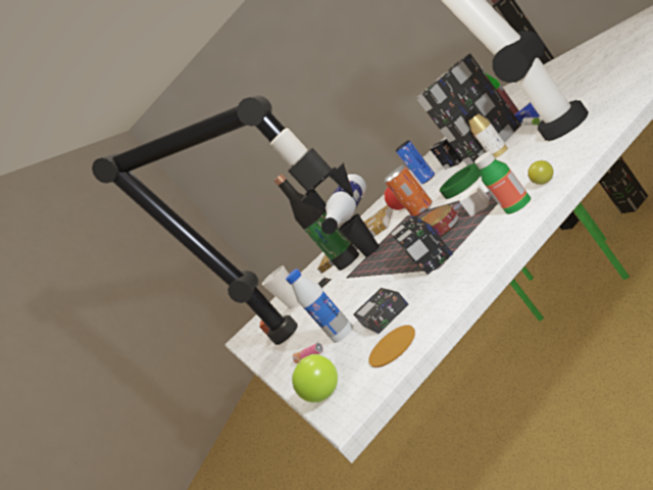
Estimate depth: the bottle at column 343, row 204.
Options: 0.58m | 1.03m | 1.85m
1.03m
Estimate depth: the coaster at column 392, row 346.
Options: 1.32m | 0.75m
0.75m
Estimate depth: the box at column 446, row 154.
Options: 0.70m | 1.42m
1.42m
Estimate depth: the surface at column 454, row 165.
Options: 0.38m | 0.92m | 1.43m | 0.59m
1.43m
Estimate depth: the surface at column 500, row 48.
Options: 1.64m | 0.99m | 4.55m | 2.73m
0.99m
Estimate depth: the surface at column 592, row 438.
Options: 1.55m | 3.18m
1.55m
